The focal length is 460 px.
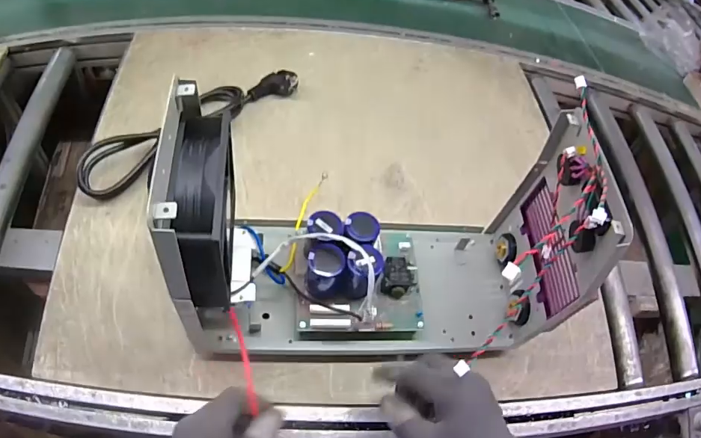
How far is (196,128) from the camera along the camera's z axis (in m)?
0.32

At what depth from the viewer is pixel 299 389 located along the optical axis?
1.416 ft

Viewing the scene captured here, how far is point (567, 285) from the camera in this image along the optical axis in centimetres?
40.9

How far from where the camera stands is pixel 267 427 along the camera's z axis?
0.34m

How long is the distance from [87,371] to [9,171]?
1.137 ft

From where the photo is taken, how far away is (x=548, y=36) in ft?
3.00

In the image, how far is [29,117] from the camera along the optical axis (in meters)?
0.59

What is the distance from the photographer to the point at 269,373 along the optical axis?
17.31 inches

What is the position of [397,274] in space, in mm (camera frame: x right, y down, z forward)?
(48, 55, 461)

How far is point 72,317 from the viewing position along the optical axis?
0.43 meters

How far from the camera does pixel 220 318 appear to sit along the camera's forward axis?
441 millimetres

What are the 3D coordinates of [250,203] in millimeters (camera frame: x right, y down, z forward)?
(-118, -18, 539)

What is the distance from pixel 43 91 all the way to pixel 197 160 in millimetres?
534

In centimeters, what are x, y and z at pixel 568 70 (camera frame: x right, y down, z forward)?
(48.0, -32.3, 88.0)
